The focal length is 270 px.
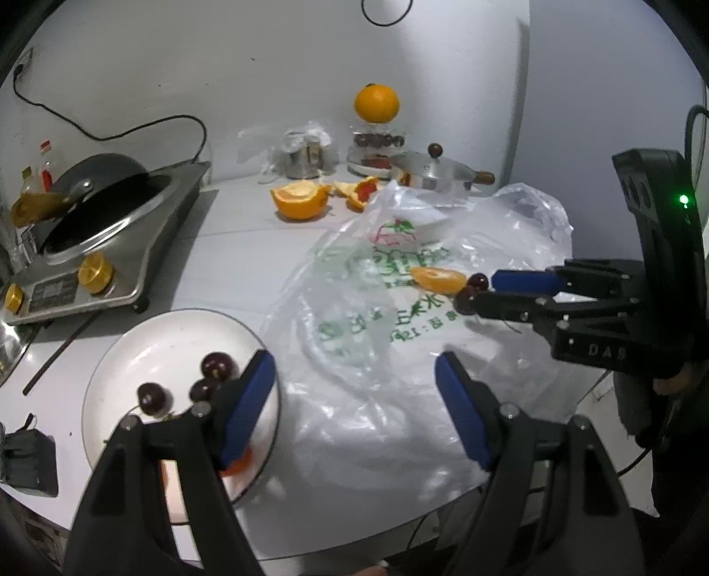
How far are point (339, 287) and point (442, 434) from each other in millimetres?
169

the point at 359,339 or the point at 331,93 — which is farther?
the point at 331,93

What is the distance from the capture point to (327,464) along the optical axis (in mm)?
154

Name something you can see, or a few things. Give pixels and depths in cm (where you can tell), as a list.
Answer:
- clear plastic bag (364,337)
- white plate (133,355): 18.7 cm
- orange wedge (439,280): 27.6 cm

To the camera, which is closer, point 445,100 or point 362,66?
point 362,66

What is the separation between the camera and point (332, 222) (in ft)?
1.34

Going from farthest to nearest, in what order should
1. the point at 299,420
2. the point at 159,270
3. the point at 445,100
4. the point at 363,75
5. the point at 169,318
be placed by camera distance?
the point at 445,100 > the point at 363,75 > the point at 159,270 > the point at 169,318 > the point at 299,420

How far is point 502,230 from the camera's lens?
292 millimetres

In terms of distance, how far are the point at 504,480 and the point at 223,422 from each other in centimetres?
7.9

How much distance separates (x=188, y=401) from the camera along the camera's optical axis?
0.17m

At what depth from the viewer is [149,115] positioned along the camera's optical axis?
40.1 centimetres

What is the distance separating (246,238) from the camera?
0.37m

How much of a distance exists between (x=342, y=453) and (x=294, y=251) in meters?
0.26

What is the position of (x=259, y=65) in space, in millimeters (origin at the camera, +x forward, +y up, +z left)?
(436, 497, 212)

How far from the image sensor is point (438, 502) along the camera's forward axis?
0.13m

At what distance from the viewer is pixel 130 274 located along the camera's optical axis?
195 mm

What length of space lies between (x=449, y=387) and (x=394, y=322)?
16.3 centimetres

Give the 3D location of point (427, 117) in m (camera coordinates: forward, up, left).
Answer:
(0.647, 0.482, -0.214)
